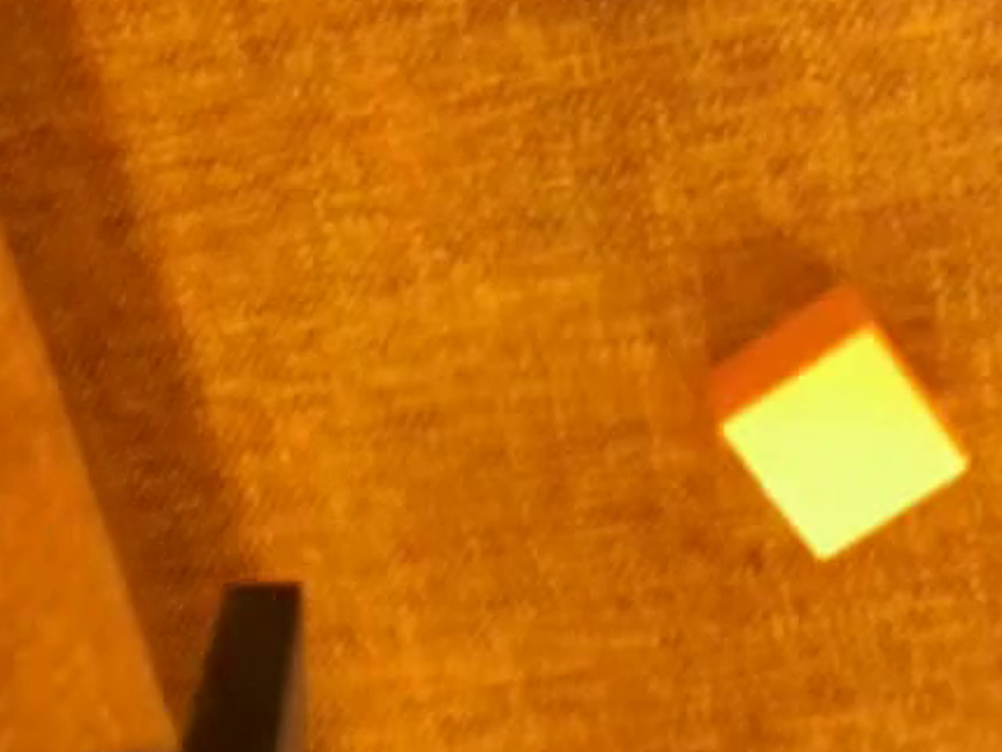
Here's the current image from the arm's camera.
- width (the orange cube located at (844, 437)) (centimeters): 3
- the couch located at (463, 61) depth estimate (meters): 0.25
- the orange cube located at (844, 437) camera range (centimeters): 24
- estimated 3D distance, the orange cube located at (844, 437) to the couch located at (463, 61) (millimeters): 77
